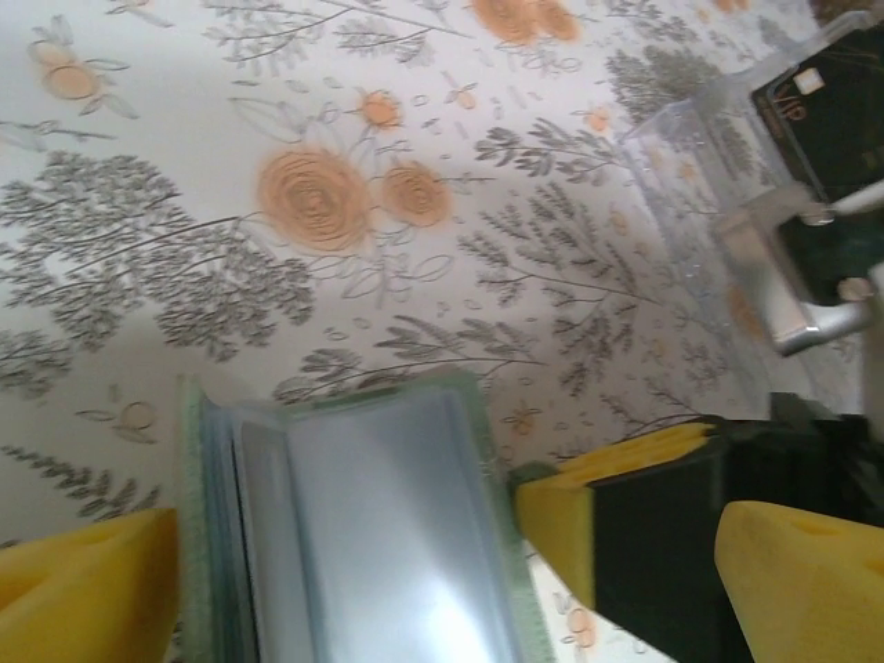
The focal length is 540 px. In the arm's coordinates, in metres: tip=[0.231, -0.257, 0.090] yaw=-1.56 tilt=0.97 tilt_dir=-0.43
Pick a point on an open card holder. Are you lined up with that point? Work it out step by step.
Open card holder: pixel (361, 525)
Going straight down, the gripper lands at: (326, 538)
Offset right in the image ≈ 0.009 m
Offset up in the image ≈ 0.003 m
Image right, in the arm's axes = (cos(yaw), sin(yaw)) = (cos(-1.56), sin(-1.56)) = (0.011, -1.000)
Image up, in the arm's axes = (-sin(yaw), cos(yaw)) = (1.000, 0.011)
Move = offset right × image right + offset up × image up = 0.009 × (0.011, -1.000) + 0.003 × (1.000, 0.011) = (0.003, -0.009) m
Goal = tip + move = (0.231, -0.257) + (0.003, -0.009) = (0.234, -0.266) m
Distance to move = √(0.003² + (-0.009)²) = 0.009 m
Lined up (within 0.02 m)? 0.009 < 0.02, so yes
